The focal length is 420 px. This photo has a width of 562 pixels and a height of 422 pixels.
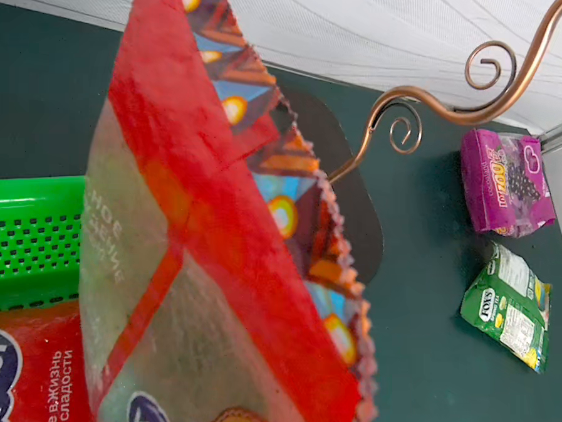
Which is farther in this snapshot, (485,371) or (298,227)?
(485,371)

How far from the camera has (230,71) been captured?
0.104 m

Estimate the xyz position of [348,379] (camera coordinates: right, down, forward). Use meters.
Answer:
(0.012, 0.028, 0.073)

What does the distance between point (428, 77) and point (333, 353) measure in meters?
0.569

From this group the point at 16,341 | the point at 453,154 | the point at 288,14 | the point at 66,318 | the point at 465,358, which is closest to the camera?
the point at 16,341

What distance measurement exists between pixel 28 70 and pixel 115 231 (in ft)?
0.912

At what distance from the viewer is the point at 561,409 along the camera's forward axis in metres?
0.551

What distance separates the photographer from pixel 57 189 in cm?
26.5

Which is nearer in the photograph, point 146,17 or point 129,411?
point 146,17

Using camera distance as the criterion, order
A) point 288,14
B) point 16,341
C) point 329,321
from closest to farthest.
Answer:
point 329,321
point 16,341
point 288,14

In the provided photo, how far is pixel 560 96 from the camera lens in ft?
2.156

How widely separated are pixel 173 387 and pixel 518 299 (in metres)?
0.532

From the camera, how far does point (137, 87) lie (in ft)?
0.426

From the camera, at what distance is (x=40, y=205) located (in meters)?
0.263

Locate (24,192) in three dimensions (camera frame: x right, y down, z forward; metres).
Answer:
(-0.138, -0.009, 0.258)

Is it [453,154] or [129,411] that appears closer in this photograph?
[129,411]

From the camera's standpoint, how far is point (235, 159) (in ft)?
0.325

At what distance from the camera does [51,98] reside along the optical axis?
14.71 inches

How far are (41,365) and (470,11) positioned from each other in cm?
50.1

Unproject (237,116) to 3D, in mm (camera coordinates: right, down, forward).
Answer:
(-9, -20, 100)

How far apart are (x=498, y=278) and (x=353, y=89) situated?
0.302 m

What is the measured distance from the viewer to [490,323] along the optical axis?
500mm

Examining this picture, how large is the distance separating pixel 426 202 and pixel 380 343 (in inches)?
7.81
